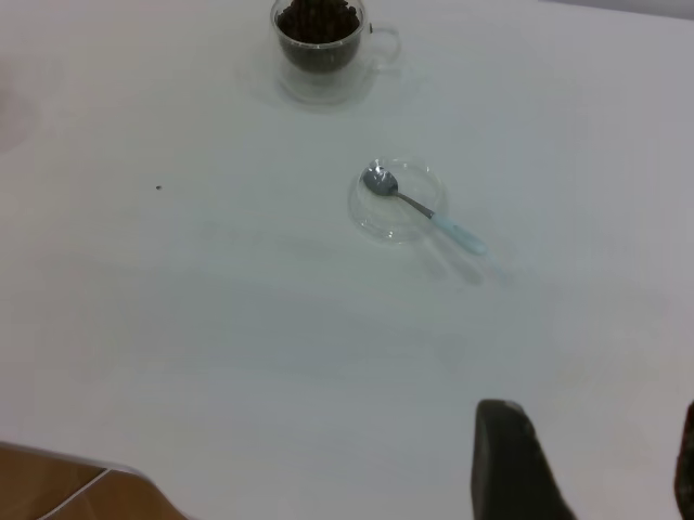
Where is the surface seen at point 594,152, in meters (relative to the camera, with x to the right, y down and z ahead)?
(0.228, -0.104, 0.599)

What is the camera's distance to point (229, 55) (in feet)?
2.186

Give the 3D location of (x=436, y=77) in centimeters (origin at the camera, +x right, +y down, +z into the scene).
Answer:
(9.3, -18.6, 65.0)

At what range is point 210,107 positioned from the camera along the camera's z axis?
0.630 metres

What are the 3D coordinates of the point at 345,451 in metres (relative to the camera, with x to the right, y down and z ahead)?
(0.003, 0.129, 0.461)

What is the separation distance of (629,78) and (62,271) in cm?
54.9

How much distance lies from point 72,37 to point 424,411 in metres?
0.518

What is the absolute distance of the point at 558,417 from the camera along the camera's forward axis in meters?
0.472

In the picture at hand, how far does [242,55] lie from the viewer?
666 mm

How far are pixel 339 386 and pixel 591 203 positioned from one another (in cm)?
27.2

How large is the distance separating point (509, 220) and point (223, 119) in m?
0.278

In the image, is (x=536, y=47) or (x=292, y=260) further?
(x=536, y=47)

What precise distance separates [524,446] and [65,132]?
1.971 feet

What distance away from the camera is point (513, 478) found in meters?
0.096

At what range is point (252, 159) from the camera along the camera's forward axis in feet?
1.961

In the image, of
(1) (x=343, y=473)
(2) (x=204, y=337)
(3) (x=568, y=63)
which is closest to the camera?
(1) (x=343, y=473)

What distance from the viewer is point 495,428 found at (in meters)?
0.110

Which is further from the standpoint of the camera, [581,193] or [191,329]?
[581,193]

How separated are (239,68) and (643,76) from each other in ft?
1.298

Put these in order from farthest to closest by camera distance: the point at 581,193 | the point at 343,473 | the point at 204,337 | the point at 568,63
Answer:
the point at 568,63 → the point at 581,193 → the point at 204,337 → the point at 343,473

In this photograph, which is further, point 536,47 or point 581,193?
point 536,47

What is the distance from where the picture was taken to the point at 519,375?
48.9cm

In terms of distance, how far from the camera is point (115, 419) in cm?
47.3
